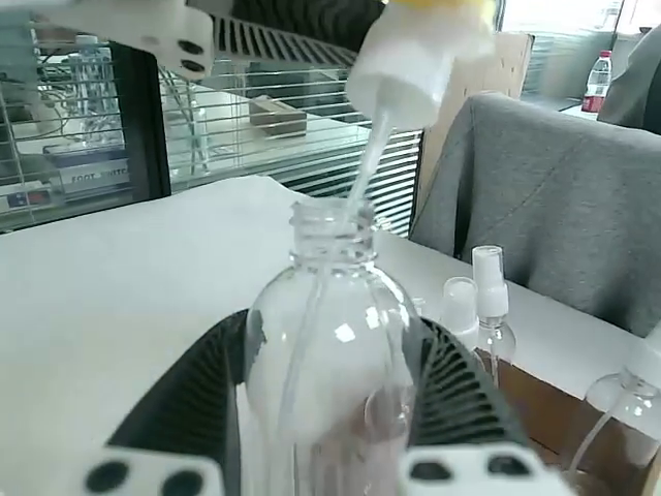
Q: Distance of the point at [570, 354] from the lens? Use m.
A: I'd say 0.441 meters.
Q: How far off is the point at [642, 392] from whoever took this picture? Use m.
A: The depth is 0.256 meters.
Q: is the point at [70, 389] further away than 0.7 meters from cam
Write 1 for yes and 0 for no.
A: 0
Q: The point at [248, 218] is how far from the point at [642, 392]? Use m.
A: 0.510 meters or so.
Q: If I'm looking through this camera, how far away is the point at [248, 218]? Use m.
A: That's 0.655 meters.
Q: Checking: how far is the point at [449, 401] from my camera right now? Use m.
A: Somewhere near 0.092 meters.
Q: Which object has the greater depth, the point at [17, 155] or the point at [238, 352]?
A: the point at [17, 155]
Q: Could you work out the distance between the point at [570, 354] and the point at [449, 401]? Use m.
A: roughly 0.406 meters
